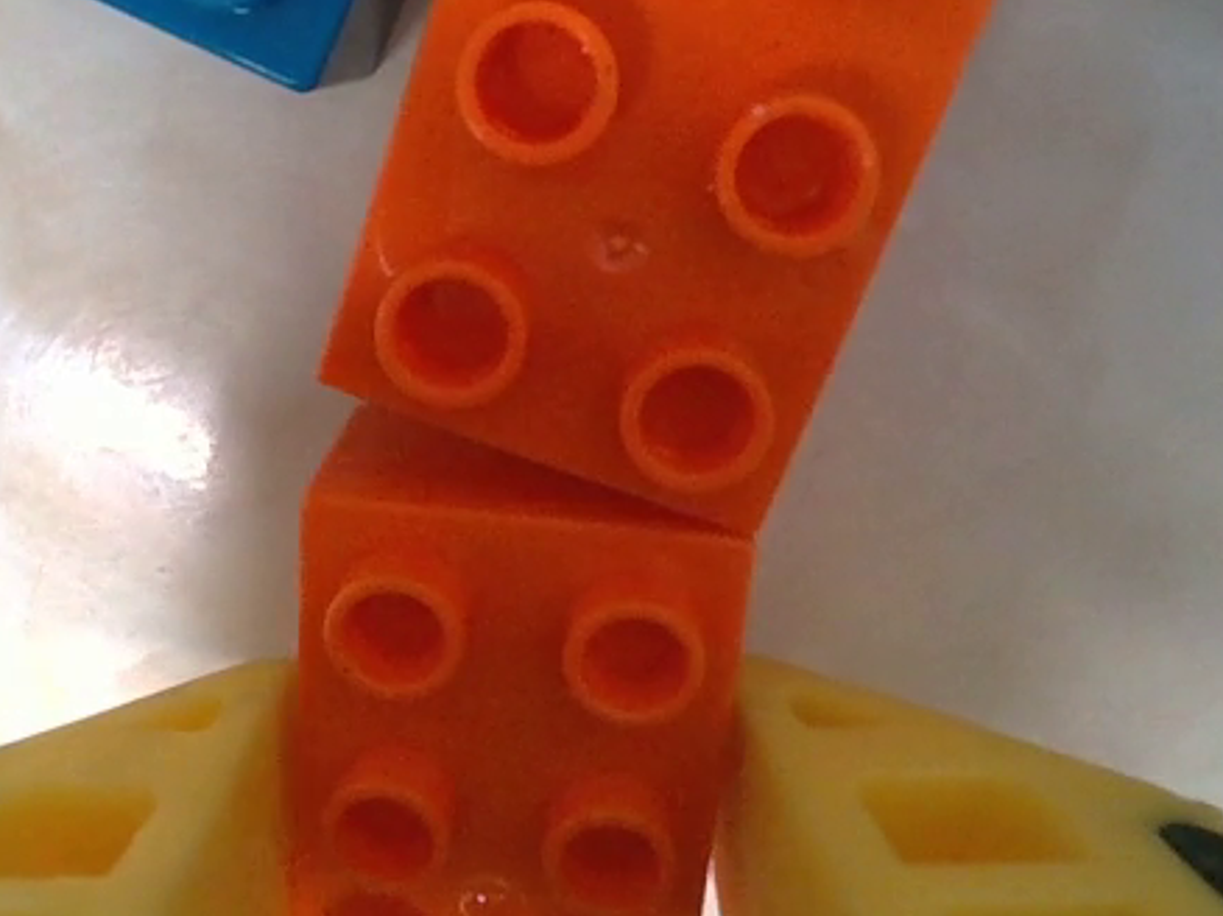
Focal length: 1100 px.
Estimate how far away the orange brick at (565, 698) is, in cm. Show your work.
True size ≈ 3.1 cm
Edges: (296, 678), (733, 712)
Size in the image = √((733 - 296)² + (712 - 678)²) = 438 px
Depth = focal length · true size / size in the image = 1100 · 3.1 / 438 = 7.8 cm
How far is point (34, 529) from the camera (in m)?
0.10
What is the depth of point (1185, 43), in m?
0.08
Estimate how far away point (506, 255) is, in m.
0.07
